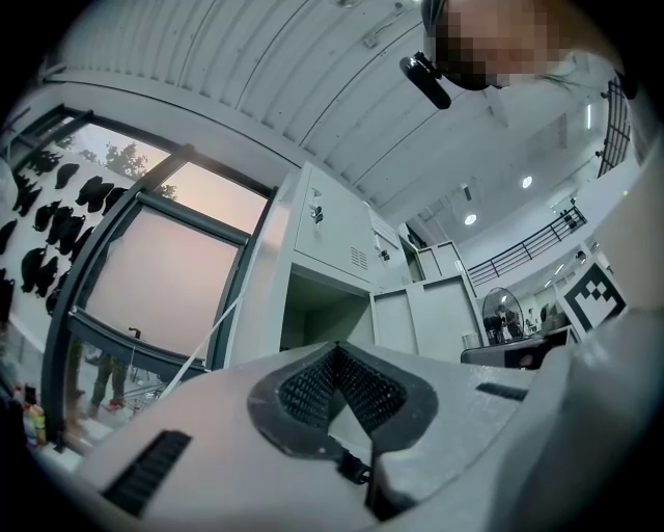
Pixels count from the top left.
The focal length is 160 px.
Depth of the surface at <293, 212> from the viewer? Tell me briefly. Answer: The depth of the surface at <293, 212> is 0.377 m.
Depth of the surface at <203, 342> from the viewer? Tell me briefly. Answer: The depth of the surface at <203, 342> is 0.441 m.
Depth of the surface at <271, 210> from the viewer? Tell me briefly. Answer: The depth of the surface at <271, 210> is 1.179 m.
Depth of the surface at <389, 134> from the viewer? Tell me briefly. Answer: The depth of the surface at <389, 134> is 1.236 m.
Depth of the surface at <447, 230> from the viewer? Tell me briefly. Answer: The depth of the surface at <447, 230> is 5.281 m.
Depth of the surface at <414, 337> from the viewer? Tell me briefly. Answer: The depth of the surface at <414, 337> is 0.332 m.
